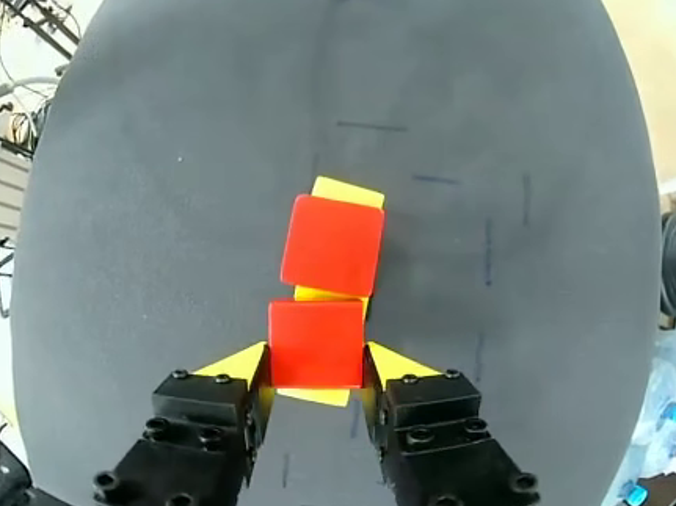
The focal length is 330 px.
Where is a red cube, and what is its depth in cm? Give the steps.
Location: (314, 343)
Opposite edges: (268, 344), (364, 344)
Span in pixels = 364 - 268 = 96 px
True span ≈ 3.0 cm
Distance = focal length * true span / span in pixels = 330 * 3.0 / 96 = 10.3 cm
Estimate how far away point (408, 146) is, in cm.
23.1
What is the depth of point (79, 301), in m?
0.23
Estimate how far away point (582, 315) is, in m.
0.20
